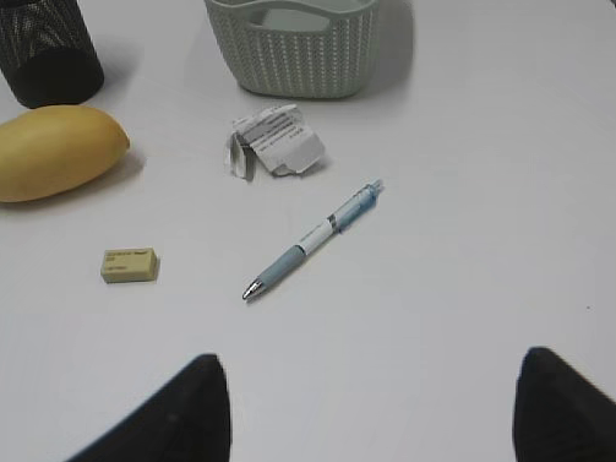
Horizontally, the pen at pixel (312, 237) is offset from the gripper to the left.
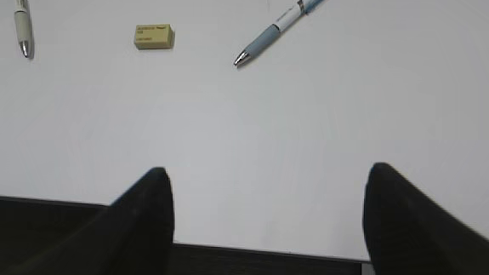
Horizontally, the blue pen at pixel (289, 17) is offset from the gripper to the right.
